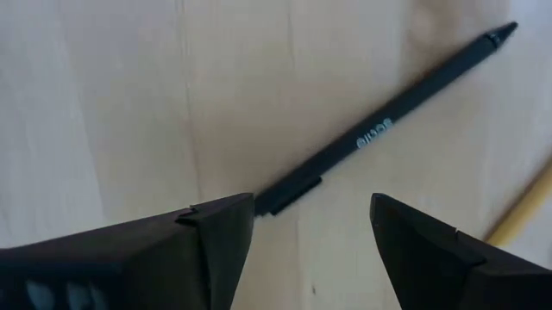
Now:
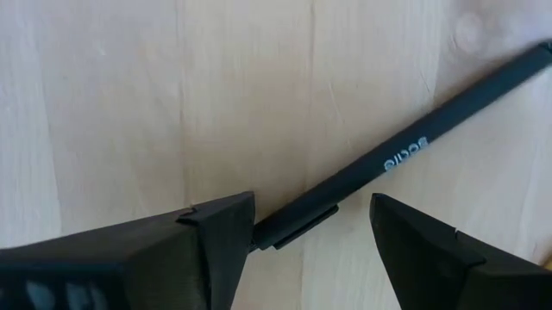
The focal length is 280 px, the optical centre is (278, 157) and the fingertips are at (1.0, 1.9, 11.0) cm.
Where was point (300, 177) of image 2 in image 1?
[290, 155]
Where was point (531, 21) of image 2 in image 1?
[475, 16]
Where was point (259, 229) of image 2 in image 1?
[259, 200]
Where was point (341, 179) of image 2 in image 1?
[323, 158]
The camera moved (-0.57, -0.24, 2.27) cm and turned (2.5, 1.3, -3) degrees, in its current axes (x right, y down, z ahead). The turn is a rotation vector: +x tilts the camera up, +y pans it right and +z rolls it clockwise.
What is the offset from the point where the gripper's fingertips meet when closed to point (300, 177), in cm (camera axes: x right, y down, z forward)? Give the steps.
In image 1: (290, 155)
Lens distortion: small
With the camera's turn undone = (290, 155) rotated by (-2.5, -1.3, 3) degrees = (283, 168)
Disparity in x = 283 − 300 = -17 px
Pixels from centre = 283 − 278 = 5 px
Depth = (focal length × move right − pixels from centre × move ahead) / disparity = (280 × (-0.57) − 5 × 2.27) / (-17) = (-159.6 − 11.35) / (-17) = -170.95 / (-17) = 10.1 cm
Right of the camera = (x − centre x) × depth / focal length = (300 − 278) × 10.1 / 280 = 0.8 cm
Down from the camera = (y − centre y) × depth / focal length = (177 − 157) × 10.1 / 280 = 0.7 cm
From the fingertips = (right, down, depth) − fingertips = (0.8, 0.7, 10.1) − (1.0, 1.9, 11.0) = (-0.2, -1.2, -0.9) cm
Between the fingers? maybe
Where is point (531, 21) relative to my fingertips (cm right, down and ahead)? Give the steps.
In image 1: (475, 16)
Lens distortion: small
With the camera's turn undone = (475, 16) rotated by (-2.5, -1.3, 3) degrees = (468, 43)
Disparity in x = 468 − 531 = -63 px
Pixels from centre = 468 − 278 = 190 px
Depth = (focal length × move right − pixels from centre × move ahead) / disparity = (280 × (-0.57) − 190 × 2.27) / (-63) = (-159.6 − 431.3) / (-63) = -590.9 / (-63) = 9.4 cm
Right of the camera = (x − centre x) × depth / focal length = (531 − 278) × 9.4 / 280 = 8.5 cm
Down from the camera = (y − centre y) × depth / focal length = (21 − 157) × 9.4 / 280 = -4.6 cm
From the fingertips = (right, down, depth) − fingertips = (8.5, -4.6, 9.4) − (1.0, 1.9, 11.0) = (7.5, -6.5, -1.6) cm
Between the fingers? no
